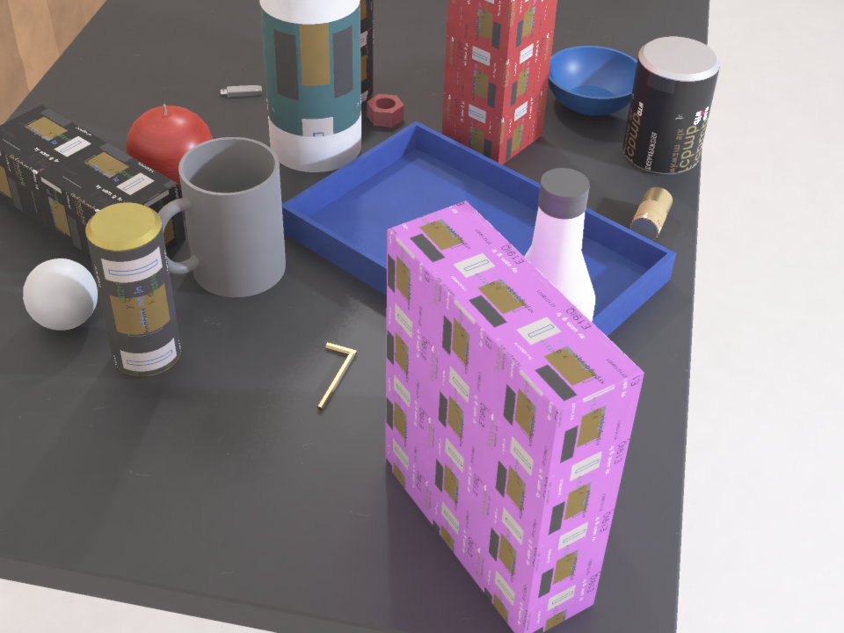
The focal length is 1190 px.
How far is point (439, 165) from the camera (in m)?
1.126
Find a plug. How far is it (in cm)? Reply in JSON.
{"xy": [242, 90], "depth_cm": 120.6}
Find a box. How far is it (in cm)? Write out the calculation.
Location: (76, 177)
Edge pixels: (50, 229), (102, 140)
Span in the image = sqrt((102 - 50)**2 + (229 - 140)**2) = 103 px
Real span ~ 9.0 cm
Distance = focal length * real span / span in the image = 1190 * 9.0 / 103 = 104.0 cm
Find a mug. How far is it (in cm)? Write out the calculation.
Location: (231, 221)
Edge pixels: (215, 139), (226, 296)
Span in the image = sqrt((226 - 215)**2 + (296 - 139)**2) = 157 px
Real span ~ 13.0 cm
Distance = focal length * real span / span in the image = 1190 * 13.0 / 157 = 98.5 cm
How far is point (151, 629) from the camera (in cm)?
181.5
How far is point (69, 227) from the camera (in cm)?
101.6
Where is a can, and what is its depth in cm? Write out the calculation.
Location: (134, 287)
Edge pixels: (99, 296), (170, 282)
Span in the image = sqrt((170 - 99)**2 + (296 - 282)**2) = 72 px
Real span ~ 5.2 cm
Distance = focal length * real span / span in the image = 1190 * 5.2 / 72 = 85.9 cm
